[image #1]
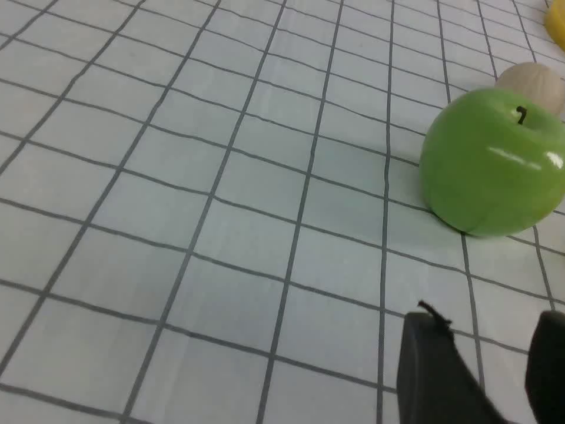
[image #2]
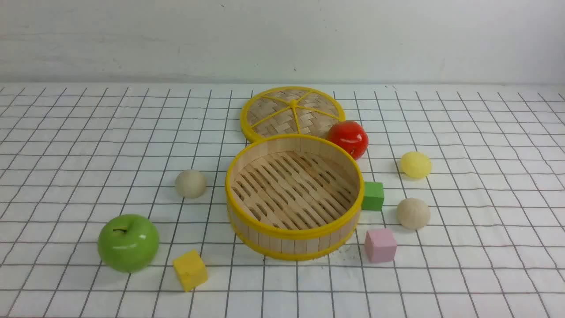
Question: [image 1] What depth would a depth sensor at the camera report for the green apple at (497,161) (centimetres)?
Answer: 26.9

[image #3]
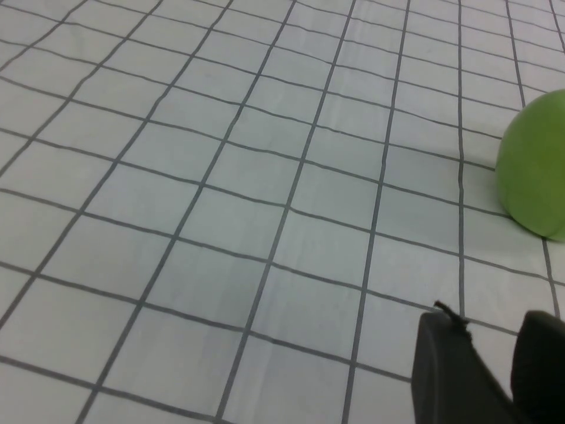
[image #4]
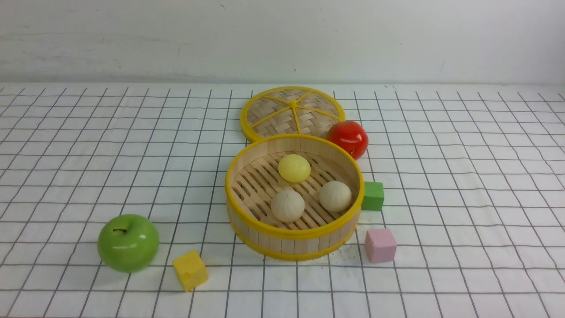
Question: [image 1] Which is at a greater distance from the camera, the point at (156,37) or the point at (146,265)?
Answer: point at (156,37)

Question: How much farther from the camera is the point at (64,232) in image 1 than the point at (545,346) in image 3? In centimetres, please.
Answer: 13.2

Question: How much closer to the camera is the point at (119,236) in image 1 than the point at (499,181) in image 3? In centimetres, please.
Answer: 6.2

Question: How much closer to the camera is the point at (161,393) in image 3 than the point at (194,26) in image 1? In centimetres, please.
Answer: 17.6

